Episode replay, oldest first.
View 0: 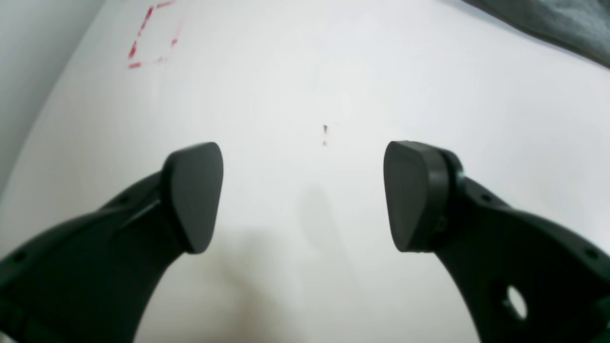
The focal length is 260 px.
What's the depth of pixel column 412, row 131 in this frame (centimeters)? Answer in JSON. {"value_cm": 21}
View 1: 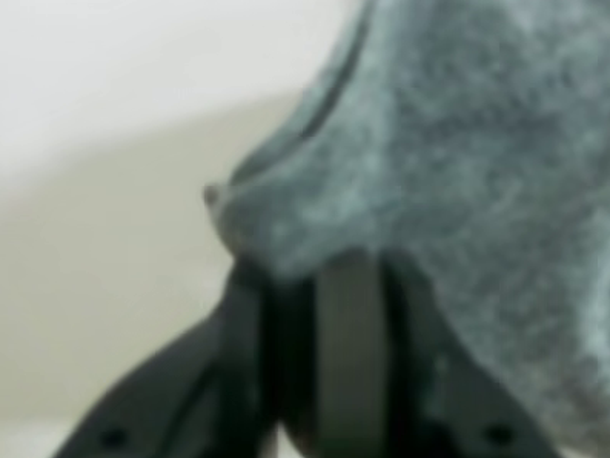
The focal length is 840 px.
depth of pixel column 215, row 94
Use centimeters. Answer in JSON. {"value_cm": 24}
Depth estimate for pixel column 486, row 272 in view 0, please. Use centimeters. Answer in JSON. {"value_cm": 7}
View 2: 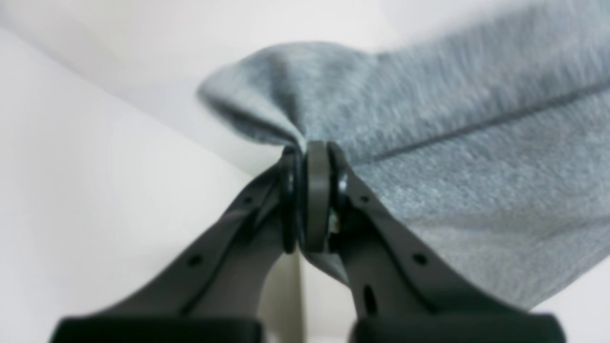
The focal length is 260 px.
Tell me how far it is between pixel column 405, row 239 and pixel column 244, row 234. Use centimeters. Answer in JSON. {"value_cm": 5}
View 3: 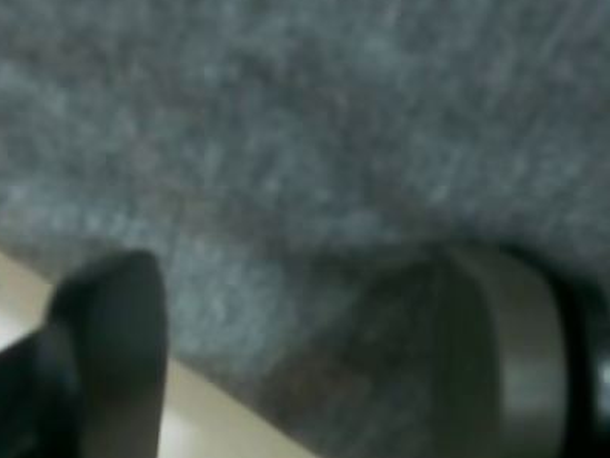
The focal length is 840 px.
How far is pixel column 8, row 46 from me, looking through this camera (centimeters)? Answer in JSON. {"value_cm": 13}
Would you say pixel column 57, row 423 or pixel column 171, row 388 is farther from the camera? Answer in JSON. {"value": "pixel column 171, row 388"}
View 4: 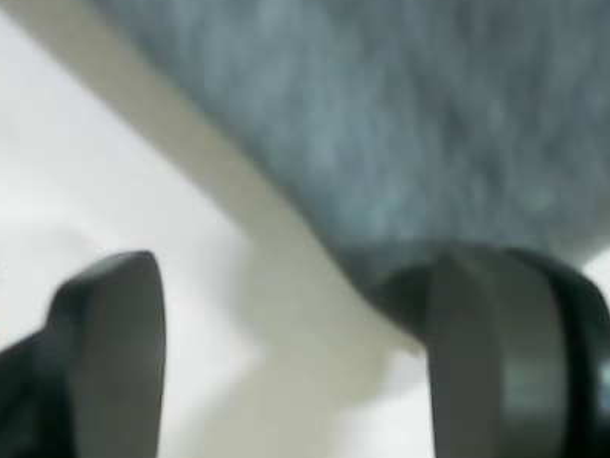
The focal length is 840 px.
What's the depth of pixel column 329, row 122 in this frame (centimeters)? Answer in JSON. {"value_cm": 14}
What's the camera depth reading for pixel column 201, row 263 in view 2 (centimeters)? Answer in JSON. {"value_cm": 6}
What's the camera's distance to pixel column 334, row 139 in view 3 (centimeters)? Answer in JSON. {"value_cm": 13}
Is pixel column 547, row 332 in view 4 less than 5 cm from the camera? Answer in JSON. {"value": false}
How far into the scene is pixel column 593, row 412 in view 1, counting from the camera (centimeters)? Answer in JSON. {"value_cm": 16}
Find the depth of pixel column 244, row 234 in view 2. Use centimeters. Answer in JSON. {"value_cm": 8}
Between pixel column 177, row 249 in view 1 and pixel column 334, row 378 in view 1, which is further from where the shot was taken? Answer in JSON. {"value": "pixel column 177, row 249 in view 1"}
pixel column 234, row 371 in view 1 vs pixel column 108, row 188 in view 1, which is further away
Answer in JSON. {"value": "pixel column 108, row 188 in view 1"}
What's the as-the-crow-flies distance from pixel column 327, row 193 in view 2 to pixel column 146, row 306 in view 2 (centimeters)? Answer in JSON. {"value_cm": 6}
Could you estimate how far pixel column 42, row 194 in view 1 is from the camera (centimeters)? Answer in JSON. {"value_cm": 25}
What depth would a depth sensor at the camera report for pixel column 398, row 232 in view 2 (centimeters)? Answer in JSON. {"value_cm": 7}
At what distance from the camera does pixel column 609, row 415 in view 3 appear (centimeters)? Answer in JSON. {"value_cm": 8}
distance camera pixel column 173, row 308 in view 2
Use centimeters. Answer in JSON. {"value_cm": 5}
